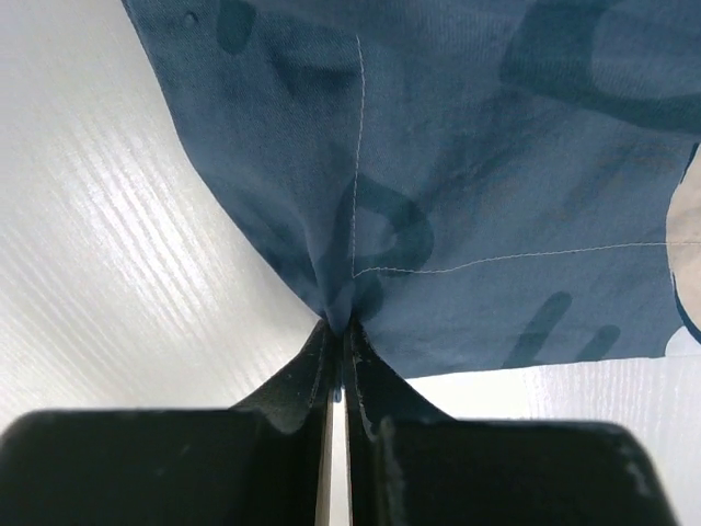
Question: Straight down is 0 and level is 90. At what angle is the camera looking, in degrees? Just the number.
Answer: 33

